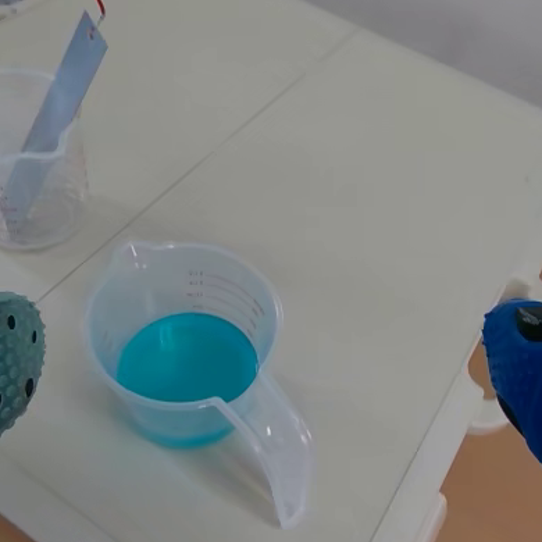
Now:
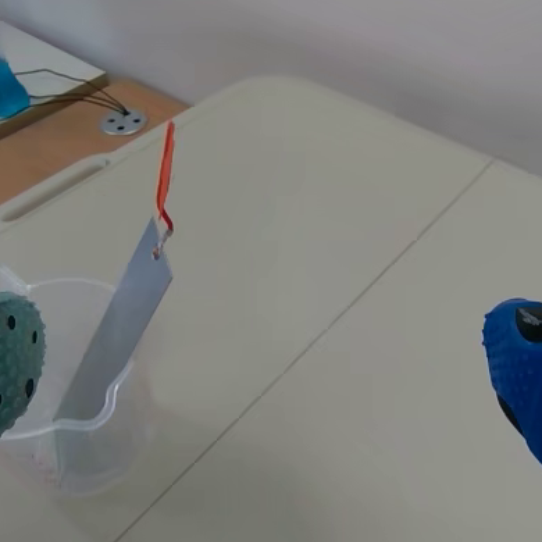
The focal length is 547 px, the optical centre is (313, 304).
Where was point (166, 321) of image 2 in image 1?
[87, 136]
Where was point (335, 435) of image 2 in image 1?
[231, 211]
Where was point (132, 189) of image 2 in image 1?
[43, 34]
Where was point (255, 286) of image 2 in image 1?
[161, 113]
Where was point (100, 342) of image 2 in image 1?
[45, 115]
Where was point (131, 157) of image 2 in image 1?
[37, 7]
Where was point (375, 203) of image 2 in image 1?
[260, 55]
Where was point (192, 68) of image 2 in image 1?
out of view
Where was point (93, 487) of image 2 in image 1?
[42, 244]
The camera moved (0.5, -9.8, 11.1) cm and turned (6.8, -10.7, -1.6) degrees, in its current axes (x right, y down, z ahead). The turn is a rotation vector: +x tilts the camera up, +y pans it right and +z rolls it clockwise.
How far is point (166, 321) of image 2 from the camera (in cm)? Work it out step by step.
Same point in image 1: (87, 136)
Lens distortion: small
With the camera's turn undone = (87, 136) rotated by (-6.8, 10.7, 1.6) degrees = (207, 208)
Disparity in y = 208 - 321 = -113 px
Pixels from centre = 208 - 304 = -96 px
Depth = (focal length * move down - pixels from centre * move ahead) / disparity = (547 * (-9.8) - (-96) * 11.1) / (-113) = (-5360.6 - (-1065.6)) / (-113) = -4295 / (-113) = 38.0 cm
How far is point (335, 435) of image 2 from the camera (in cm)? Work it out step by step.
Same point in image 1: (231, 211)
Lens distortion: small
With the camera's turn undone = (231, 211) rotated by (-6.8, 10.7, 1.6) degrees = (336, 277)
Disparity in y = 277 - 435 = -158 px
Pixels from centre = 277 - 304 = -27 px
Depth = (focal length * move down - pixels from centre * move ahead) / disparity = (547 * (-9.8) - (-27) * 11.1) / (-158) = (-5360.6 - (-299.7)) / (-158) = -5060.9 / (-158) = 32.0 cm
